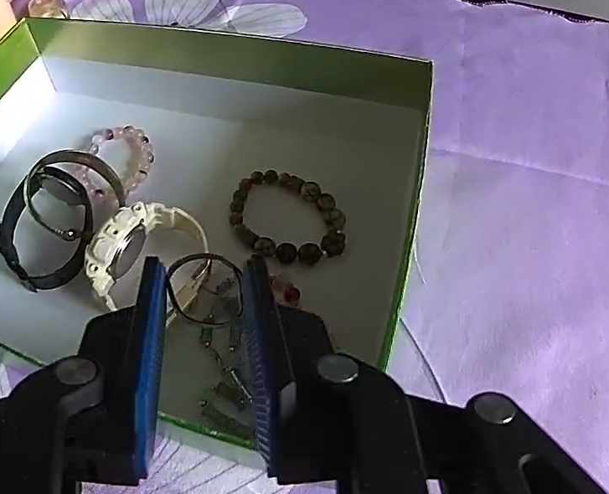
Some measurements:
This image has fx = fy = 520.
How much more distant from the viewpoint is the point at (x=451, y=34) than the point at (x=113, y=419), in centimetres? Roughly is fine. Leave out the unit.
32
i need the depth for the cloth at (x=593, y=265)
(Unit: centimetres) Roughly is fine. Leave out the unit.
28
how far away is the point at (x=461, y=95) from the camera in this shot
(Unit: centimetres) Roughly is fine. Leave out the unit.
35
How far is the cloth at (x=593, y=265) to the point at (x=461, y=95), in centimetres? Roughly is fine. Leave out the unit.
15
